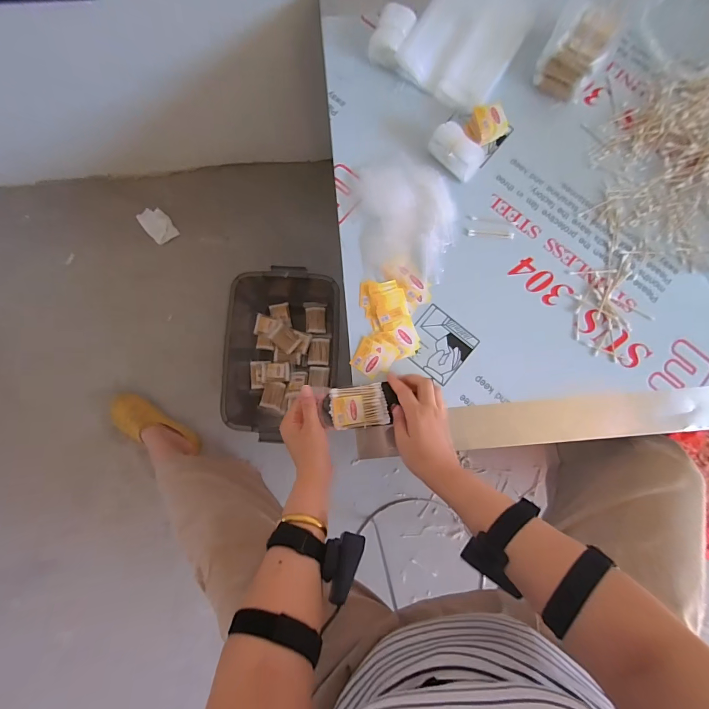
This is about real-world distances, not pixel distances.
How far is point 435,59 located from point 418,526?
1007 millimetres

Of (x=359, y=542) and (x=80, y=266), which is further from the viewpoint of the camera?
(x=80, y=266)

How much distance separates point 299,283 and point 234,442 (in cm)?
46.3

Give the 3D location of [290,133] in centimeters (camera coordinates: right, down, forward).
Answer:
(-18.8, -64.7, 103.0)

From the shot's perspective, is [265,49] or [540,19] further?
[265,49]

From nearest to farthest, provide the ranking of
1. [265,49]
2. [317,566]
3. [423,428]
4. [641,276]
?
[317,566]
[423,428]
[641,276]
[265,49]

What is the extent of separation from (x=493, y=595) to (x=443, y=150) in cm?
63.1

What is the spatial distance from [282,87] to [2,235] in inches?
39.62

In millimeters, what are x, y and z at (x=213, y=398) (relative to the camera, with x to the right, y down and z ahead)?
(-391, 121, 982)

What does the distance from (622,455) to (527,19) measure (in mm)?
739

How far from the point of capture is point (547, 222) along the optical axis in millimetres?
569

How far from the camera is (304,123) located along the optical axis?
3.262 feet

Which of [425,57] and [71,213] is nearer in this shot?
[425,57]

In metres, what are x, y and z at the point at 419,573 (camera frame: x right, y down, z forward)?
(0.167, 0.565, 0.936)

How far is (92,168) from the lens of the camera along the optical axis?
105.9cm

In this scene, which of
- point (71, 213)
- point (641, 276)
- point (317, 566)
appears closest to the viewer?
point (317, 566)

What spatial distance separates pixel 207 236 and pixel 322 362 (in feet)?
1.56

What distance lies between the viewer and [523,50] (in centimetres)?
59.7

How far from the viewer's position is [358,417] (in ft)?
1.68

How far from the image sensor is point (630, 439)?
0.61 meters

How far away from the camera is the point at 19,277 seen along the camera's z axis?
45.71 inches

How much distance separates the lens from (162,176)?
1.05 m

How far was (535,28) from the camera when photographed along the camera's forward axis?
59.8cm
